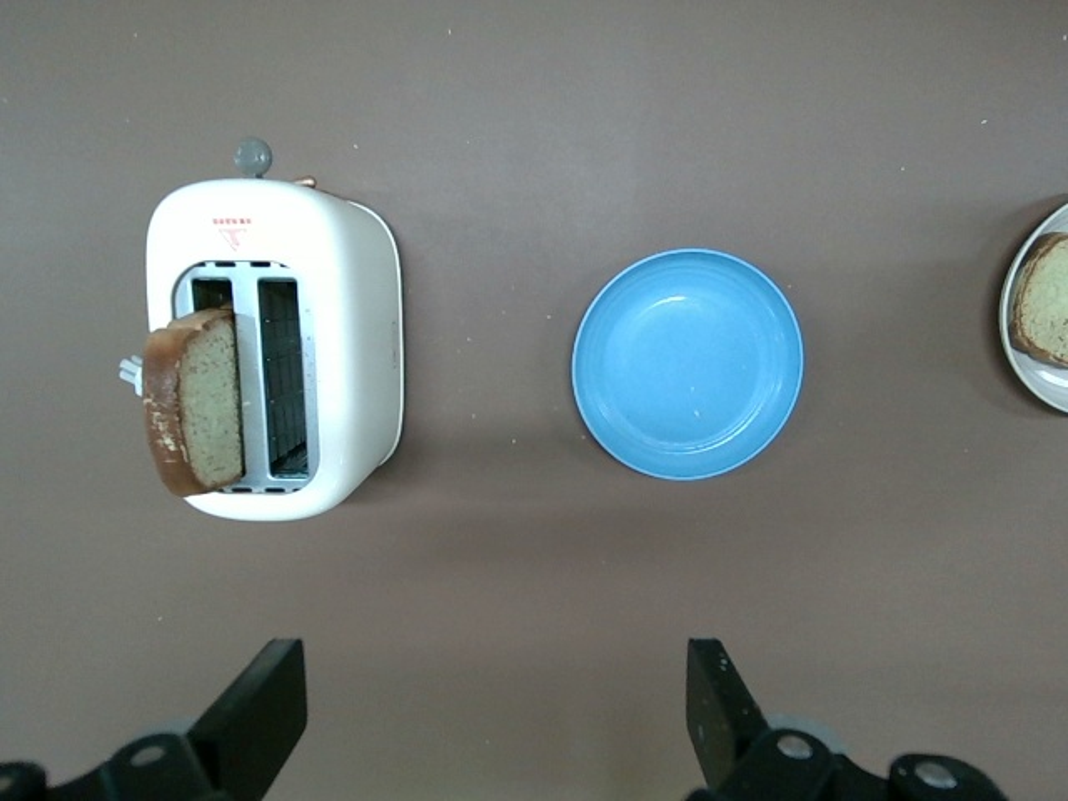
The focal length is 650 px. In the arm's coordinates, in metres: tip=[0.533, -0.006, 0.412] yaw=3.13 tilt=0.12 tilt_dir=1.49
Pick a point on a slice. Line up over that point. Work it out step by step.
Slice: at (191, 357)
Going straight down, the gripper lands at: (531, 379)
Gap right in the image ≈ -0.187 m
Gap up in the image ≈ 0.051 m
Image right, in the arm's axes = (cos(yaw), sin(yaw)) = (cos(3.13), sin(3.13)) = (-1.000, 0.012)
Image up, in the arm's axes = (-sin(yaw), cos(yaw)) = (-0.012, -1.000)
Move = gap right · image right + gap up · image up = -0.187 · (-1.000, 0.012) + 0.051 · (-0.012, -1.000) = (0.186, -0.053) m
Target = tip + move = (0.533, -0.006) + (0.186, -0.053) = (0.719, -0.059) m
Length of the move = √(0.186² + (-0.053)²) = 0.193 m
Lined up already (within 0.02 m)? 0.193 ≥ 0.02, so no
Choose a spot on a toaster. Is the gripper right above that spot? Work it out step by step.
Toaster: at (302, 259)
Going straight down, the gripper lands at: (531, 379)
Gap right in the image ≈ -0.136 m
Gap up in the image ≈ 0.104 m
Image right, in the arm's axes = (cos(yaw), sin(yaw)) = (cos(3.13), sin(3.13)) = (-1.000, 0.012)
Image up, in the arm's axes = (-sin(yaw), cos(yaw)) = (-0.012, -1.000)
Move = gap right · image right + gap up · image up = -0.136 · (-1.000, 0.012) + 0.104 · (-0.012, -1.000) = (0.135, -0.106) m
Target = tip + move = (0.533, -0.006) + (0.135, -0.106) = (0.668, -0.112) m
Length of the move = √(0.135² + (-0.106)²) = 0.172 m
Lined up (within 0.02 m)? 0.172 ≥ 0.02, so no
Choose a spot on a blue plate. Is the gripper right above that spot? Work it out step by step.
Blue plate: at (688, 362)
Going straight down, the gripper lands at: (531, 379)
Gap right in the image ≈ 0.138 m
Gap up in the image ≈ 0.014 m
Image right, in the arm's axes = (cos(yaw), sin(yaw)) = (cos(3.13), sin(3.13)) = (-1.000, 0.012)
Image up, in the arm's axes = (-sin(yaw), cos(yaw)) = (-0.012, -1.000)
Move = gap right · image right + gap up · image up = 0.138 · (-1.000, 0.012) + 0.014 · (-0.012, -1.000) = (-0.138, -0.012) m
Target = tip + move = (0.533, -0.006) + (-0.138, -0.012) = (0.395, -0.018) m
Length of the move = √((-0.138)² + (-0.012)²) = 0.139 m
Lined up (within 0.02 m)? 0.139 ≥ 0.02, so no
